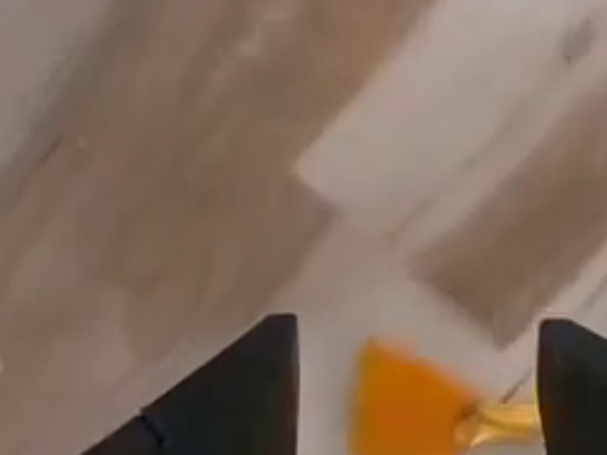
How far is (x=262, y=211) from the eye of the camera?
111 millimetres

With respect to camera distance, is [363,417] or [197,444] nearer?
[197,444]

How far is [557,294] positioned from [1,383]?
8.3 cm

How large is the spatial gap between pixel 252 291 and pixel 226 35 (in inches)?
1.43

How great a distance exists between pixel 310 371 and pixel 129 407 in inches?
1.08

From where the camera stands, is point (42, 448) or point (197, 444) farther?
point (42, 448)

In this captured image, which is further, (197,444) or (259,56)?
(259,56)

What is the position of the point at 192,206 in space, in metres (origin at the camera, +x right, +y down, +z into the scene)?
(-0.015, -0.003, 0.110)

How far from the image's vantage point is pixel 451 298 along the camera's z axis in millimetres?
117

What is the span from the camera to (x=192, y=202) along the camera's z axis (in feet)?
0.362

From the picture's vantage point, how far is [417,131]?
4.32 inches

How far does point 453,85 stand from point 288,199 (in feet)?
0.092

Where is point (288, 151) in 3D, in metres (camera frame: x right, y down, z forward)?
(-0.002, -0.011, 0.109)

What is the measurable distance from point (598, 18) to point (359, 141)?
38mm

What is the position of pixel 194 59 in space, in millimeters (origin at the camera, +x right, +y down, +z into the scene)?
(-14, -22, 105)

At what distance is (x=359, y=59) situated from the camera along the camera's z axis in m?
0.107

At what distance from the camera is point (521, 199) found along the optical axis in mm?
113

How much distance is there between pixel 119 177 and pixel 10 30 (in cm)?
2.3

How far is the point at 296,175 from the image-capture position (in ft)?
0.362

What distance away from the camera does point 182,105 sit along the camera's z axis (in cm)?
10.7

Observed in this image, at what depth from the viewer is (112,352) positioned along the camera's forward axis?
0.115m
